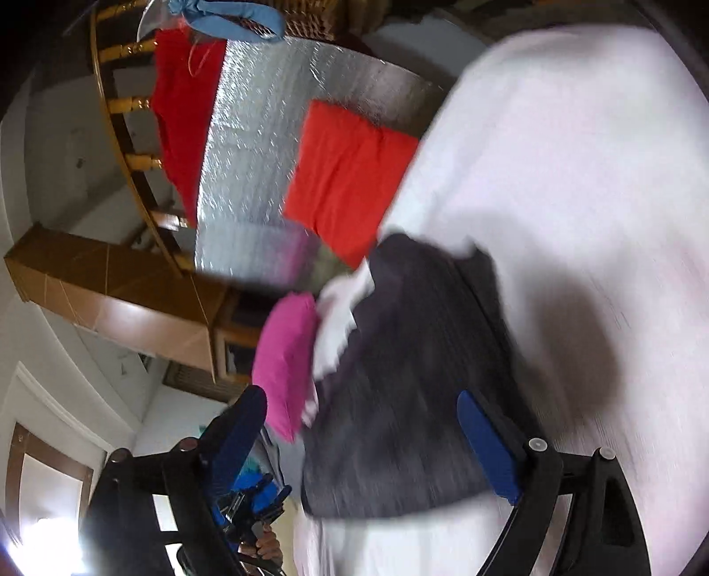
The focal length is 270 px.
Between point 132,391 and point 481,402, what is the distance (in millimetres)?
4718

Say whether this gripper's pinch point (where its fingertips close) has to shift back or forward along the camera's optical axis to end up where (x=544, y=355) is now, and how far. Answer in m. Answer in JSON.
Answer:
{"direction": "forward", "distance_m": 0.027}

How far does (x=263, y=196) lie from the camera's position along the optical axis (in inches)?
33.90

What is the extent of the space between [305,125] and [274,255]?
1.768 ft

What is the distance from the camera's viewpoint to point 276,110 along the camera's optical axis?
25.10 inches

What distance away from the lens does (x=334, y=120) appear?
0.613 metres

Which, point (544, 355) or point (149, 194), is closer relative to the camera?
point (544, 355)

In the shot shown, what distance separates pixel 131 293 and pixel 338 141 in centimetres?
112.5

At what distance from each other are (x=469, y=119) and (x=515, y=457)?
411 mm

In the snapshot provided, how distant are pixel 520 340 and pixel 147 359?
5.228 metres

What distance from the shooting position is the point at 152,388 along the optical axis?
11.824 feet

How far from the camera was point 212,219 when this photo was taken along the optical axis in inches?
34.78

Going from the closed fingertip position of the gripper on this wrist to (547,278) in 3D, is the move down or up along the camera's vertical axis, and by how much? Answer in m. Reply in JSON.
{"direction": "up", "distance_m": 0.060}

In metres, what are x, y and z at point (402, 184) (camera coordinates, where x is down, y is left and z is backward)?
(-0.267, -0.092, -0.524)

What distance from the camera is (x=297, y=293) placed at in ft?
3.950

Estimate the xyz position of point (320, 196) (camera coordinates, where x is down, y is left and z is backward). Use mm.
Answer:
(-336, 113, -746)

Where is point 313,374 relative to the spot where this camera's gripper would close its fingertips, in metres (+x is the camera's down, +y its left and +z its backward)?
(0.137, 0.126, -0.598)

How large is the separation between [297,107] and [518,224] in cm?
77.2

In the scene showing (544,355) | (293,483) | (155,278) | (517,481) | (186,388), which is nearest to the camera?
(517,481)

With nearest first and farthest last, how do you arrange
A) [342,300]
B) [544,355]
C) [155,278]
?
[544,355], [342,300], [155,278]

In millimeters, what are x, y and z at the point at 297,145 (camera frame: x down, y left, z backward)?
(-532, 197, -738)

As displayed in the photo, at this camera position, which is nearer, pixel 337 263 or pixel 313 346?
pixel 313 346

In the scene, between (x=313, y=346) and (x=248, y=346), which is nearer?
(x=313, y=346)

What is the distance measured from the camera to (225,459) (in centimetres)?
7.1

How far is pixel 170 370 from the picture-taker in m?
4.150

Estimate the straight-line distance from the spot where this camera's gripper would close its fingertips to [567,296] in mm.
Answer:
148

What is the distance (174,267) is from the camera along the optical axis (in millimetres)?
1091
